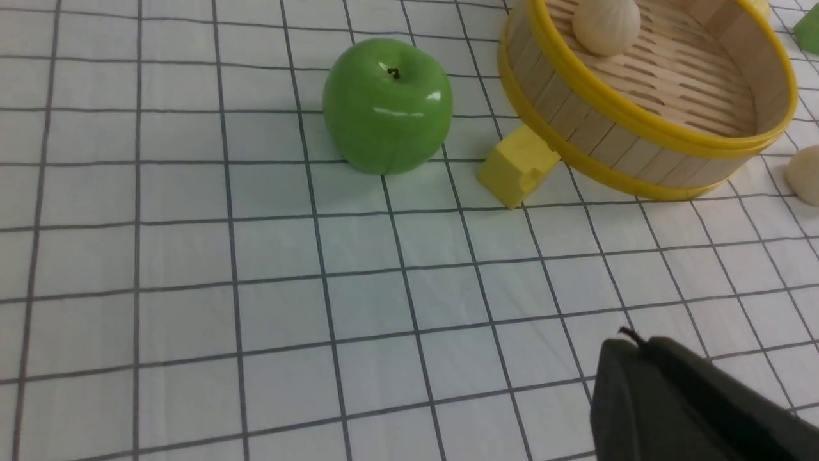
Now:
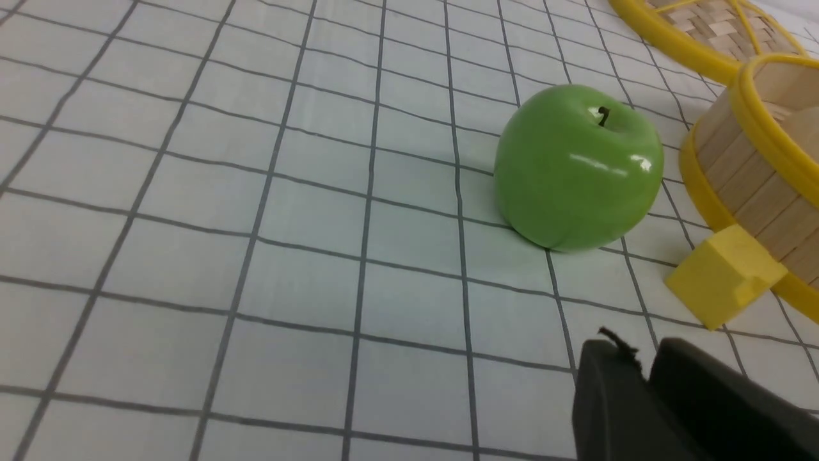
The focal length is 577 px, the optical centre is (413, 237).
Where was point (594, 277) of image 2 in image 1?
[419, 188]
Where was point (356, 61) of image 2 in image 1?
[191, 21]
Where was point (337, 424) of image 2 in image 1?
[231, 350]
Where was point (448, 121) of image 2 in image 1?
[286, 66]
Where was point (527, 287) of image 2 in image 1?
[366, 210]
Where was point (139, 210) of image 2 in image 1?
[41, 223]
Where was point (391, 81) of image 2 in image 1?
[229, 34]
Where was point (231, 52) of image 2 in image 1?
[74, 43]
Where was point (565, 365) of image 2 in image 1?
[396, 266]
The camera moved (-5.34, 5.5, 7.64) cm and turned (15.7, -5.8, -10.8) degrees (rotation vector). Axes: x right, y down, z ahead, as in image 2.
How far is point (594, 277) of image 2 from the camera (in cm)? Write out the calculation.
Same point in image 1: (419, 188)
Lens distortion: small
With the camera's turn undone = (419, 188) rotated by (-15.7, 5.8, 10.8) degrees = (472, 355)
Disparity in x = 472 − 594 = -122 px
Pixels from centre = 472 − 413 = 59 px
Depth = (focal length × move right − pixels from centre × move ahead) ÷ disparity = (577 × (-5.34) − 59 × 7.64) ÷ (-122) = (-3081.18 − 450.76) ÷ (-122) = -3531.94 ÷ (-122) = 29.0 cm
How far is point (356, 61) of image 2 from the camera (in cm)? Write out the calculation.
Same point in image 1: (191, 21)
Lens distortion: small
With the camera's turn undone = (191, 21) rotated by (-15.7, 5.8, 10.8) degrees = (294, 163)
Disparity in y = 163 − 61 = 102 px
Pixels from centre = 163 − 237 = -74 px
Depth = (focal length × move down − pixels from centre × move ahead) ÷ disparity = (577 × 5.5 − (-74) × 7.64) ÷ 102 = (3173.5 − (-565.36)) ÷ 102 = 3738.86 ÷ 102 = 36.7 cm
